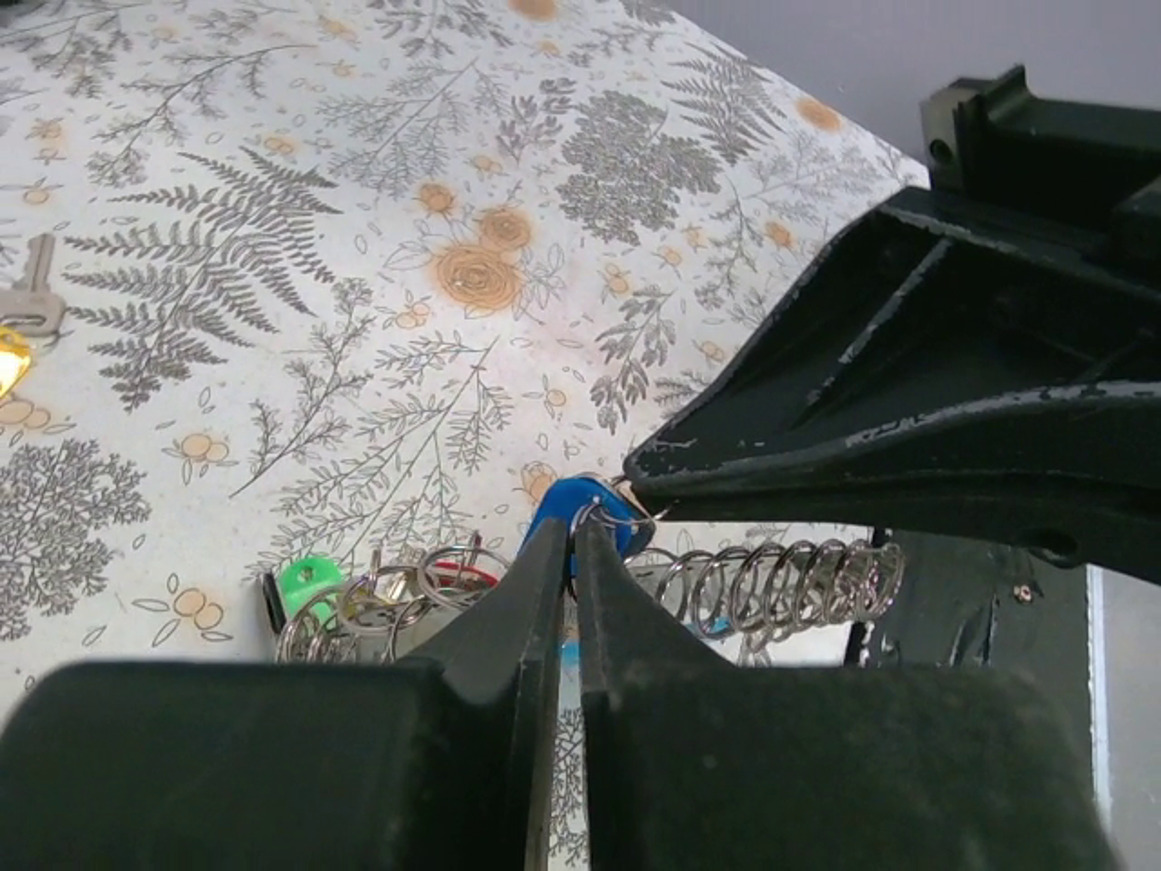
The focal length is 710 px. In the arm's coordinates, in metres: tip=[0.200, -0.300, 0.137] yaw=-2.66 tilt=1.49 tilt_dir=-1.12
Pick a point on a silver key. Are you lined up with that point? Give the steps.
Silver key: at (29, 307)
Where the gripper would land, going straight down: (459, 689)
Offset right in the image ≈ -0.178 m
Offset up in the image ≈ 0.124 m
Image right, in the arm's axes = (cos(yaw), sin(yaw)) = (cos(-2.66), sin(-2.66)) = (-0.886, -0.463)
Image up, in the arm's axes = (-sin(yaw), cos(yaw)) = (0.463, -0.886)
Move = offset right × image right + offset up × image up = -0.178 × (-0.886, -0.463) + 0.124 × (0.463, -0.886) = (0.215, -0.027) m
New position = tip + move = (0.200, -0.300) + (0.215, -0.027) = (0.415, -0.327) m
Length of the move = √(0.215² + (-0.027)²) = 0.217 m
Lined up (within 0.02 m)? 0.217 ≥ 0.02, so no
